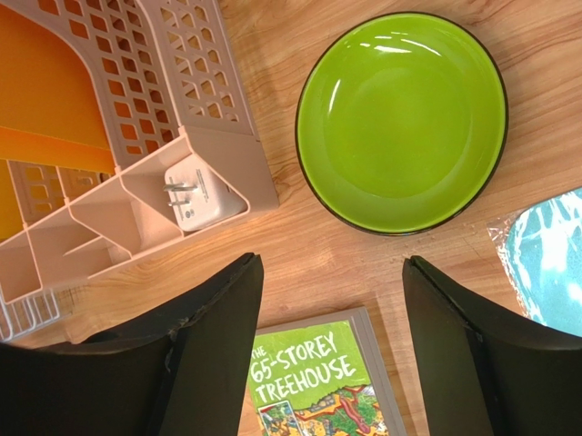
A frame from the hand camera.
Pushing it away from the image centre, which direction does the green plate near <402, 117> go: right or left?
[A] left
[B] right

[B]

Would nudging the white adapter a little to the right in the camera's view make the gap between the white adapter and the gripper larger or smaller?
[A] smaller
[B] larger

[A]

